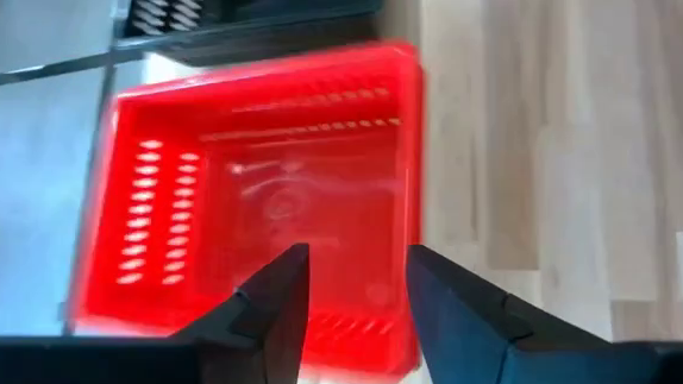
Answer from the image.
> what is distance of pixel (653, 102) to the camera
29.8 cm
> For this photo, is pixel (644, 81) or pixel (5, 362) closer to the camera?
pixel (5, 362)
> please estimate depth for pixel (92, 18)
170.9 cm
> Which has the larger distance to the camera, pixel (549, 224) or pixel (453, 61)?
pixel (453, 61)
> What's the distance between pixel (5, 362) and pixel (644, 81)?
39.1 cm
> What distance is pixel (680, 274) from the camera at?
27.1 cm
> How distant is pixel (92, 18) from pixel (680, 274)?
215.9 cm
